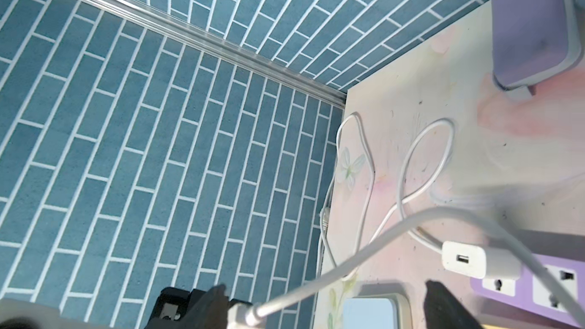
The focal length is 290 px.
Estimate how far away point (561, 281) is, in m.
0.250
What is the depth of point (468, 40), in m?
0.462
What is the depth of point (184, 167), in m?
0.624
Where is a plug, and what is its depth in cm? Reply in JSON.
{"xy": [474, 261], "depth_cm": 26.6}
